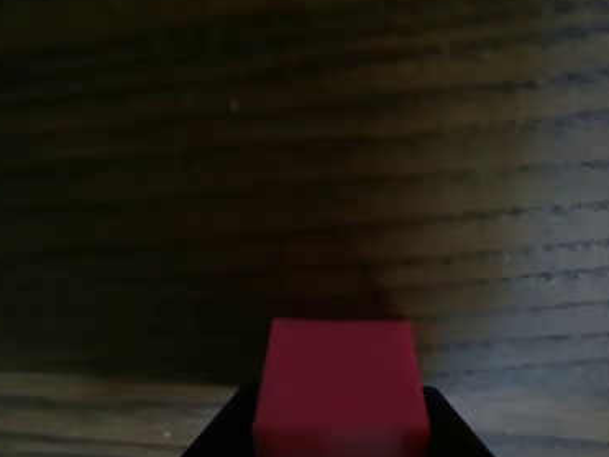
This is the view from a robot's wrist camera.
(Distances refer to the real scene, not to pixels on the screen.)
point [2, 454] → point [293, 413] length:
7.8 centimetres
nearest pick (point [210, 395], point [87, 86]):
Point [87, 86]
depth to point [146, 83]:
8.1 centimetres
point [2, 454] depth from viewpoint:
11.7 centimetres
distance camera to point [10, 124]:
8.5 centimetres
